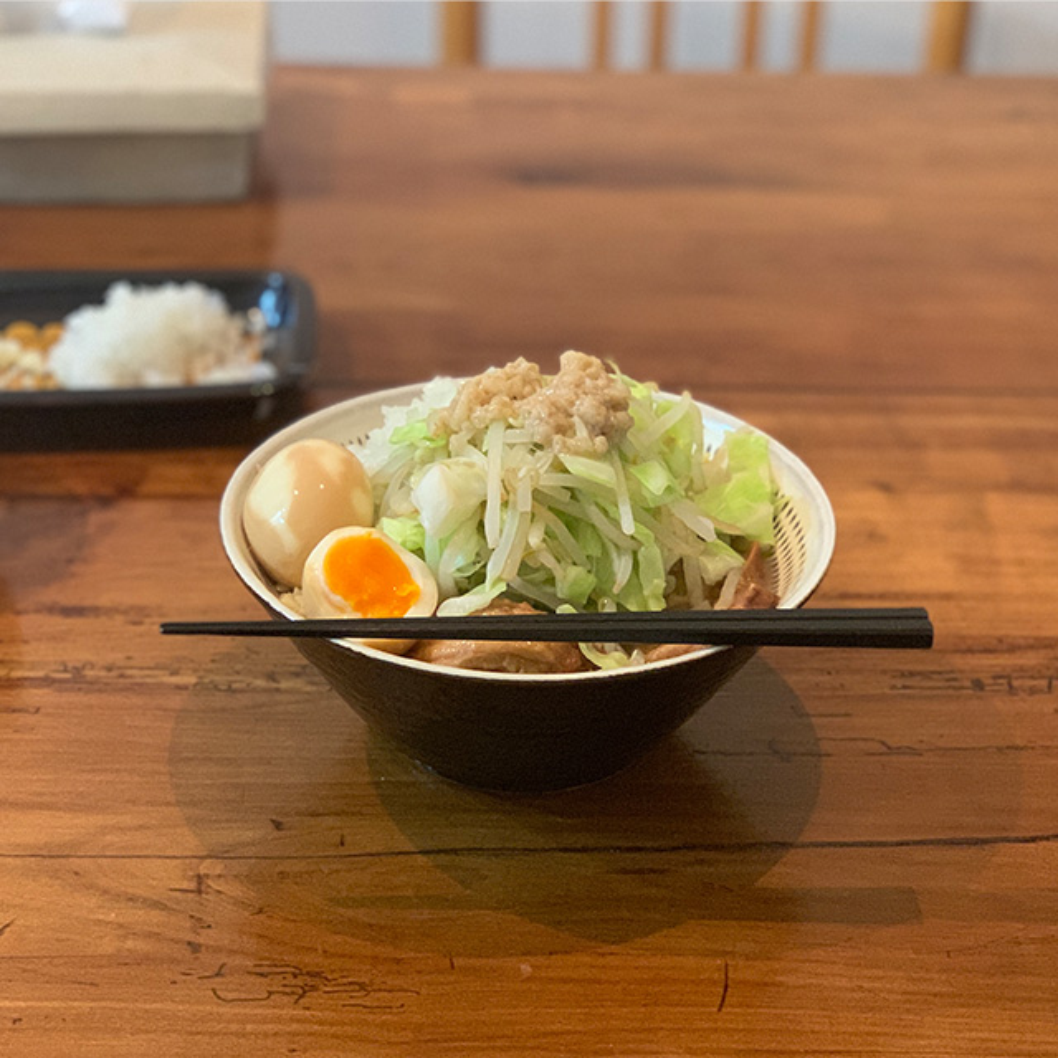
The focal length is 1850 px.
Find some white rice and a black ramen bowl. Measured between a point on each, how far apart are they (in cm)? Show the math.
White rice: pixel (156, 341), depth ≈ 83.9 cm
Black ramen bowl: pixel (528, 705), depth ≈ 52.8 cm
Difference across the image ≈ 21.6 cm
Depth difference = 83.9 - 52.8 = 31.1 cm
Straight-line distance = sqrt(difference across the image^2 + depth difference^2) = sqrt(21.6^2 + 31.1^2) = 37.9 cm
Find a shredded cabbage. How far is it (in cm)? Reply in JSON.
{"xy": [574, 508], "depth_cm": 58.7}
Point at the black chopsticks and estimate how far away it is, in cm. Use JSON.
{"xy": [617, 627], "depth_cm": 53.0}
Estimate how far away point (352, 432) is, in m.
0.65
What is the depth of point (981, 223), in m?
1.05
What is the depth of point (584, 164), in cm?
112.6
